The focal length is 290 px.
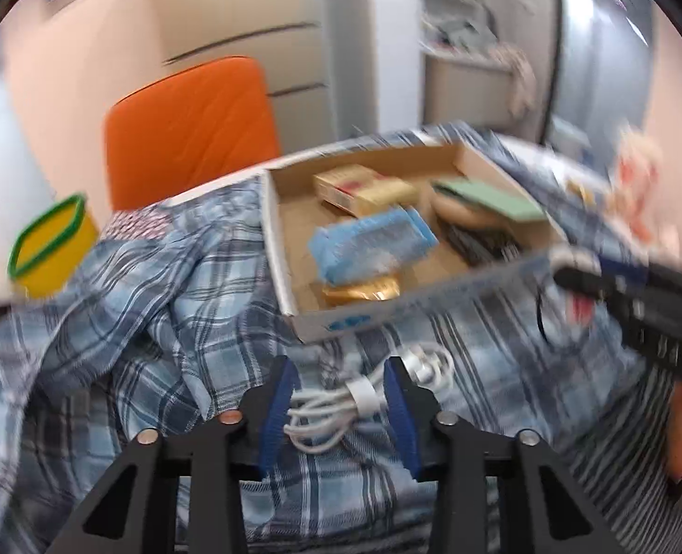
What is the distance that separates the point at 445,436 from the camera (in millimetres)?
65

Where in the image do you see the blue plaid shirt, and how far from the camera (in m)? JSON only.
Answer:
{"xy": [150, 305], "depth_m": 0.187}

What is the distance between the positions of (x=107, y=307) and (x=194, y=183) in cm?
32.9

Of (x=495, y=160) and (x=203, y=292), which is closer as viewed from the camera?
(x=203, y=292)

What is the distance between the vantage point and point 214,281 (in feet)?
0.784

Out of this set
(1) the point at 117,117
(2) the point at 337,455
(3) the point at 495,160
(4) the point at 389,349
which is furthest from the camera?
(1) the point at 117,117

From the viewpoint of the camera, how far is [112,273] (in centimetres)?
20.9

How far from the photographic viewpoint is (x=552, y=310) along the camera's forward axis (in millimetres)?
192

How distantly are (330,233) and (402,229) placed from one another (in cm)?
4.8

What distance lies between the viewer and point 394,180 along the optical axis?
0.256 meters

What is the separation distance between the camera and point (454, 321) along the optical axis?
0.631ft

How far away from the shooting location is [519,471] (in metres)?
0.049

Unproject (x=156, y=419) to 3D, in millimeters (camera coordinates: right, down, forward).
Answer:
(-130, 99, 151)

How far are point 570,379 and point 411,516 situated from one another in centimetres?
14.8

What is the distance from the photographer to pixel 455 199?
229 millimetres

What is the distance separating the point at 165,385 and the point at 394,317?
0.170 m

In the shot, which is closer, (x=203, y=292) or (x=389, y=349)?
(x=389, y=349)

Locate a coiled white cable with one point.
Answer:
[364, 396]

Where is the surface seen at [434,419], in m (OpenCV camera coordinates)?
(0.027, 0.041, 0.072)
